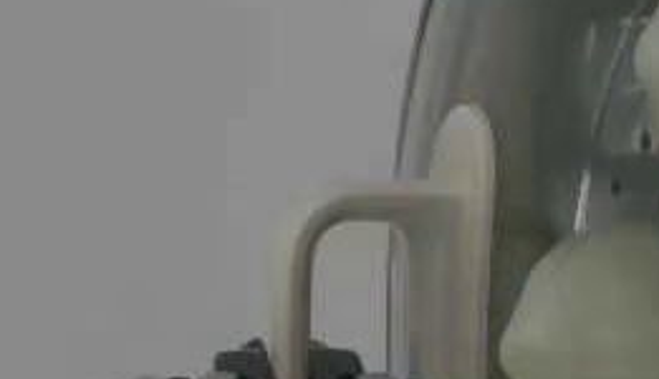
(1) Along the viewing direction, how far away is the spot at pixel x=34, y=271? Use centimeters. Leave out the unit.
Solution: 48.9
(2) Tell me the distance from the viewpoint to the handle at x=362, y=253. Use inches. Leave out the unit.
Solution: 20.5
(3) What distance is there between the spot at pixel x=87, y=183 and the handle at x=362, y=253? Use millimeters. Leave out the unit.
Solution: 174
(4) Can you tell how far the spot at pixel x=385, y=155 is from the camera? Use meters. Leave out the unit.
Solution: 0.516
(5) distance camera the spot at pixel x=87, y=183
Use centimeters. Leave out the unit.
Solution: 49.0
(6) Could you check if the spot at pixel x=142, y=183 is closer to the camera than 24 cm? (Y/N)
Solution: N.
